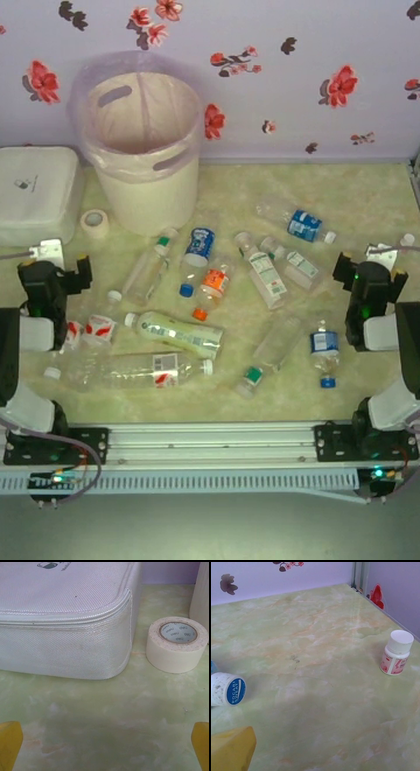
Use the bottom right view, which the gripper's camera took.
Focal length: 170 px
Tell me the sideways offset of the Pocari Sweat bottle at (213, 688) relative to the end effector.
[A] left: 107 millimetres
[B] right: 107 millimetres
[A]
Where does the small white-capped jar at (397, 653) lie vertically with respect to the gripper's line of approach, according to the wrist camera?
Up: 6 millimetres
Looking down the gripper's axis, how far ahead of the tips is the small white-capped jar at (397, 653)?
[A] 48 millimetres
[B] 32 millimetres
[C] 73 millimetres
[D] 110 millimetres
[D]
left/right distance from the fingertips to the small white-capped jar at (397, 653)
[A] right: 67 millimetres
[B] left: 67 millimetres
[A]
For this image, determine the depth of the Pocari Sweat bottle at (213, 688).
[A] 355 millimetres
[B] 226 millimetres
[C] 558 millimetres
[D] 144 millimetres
[D]
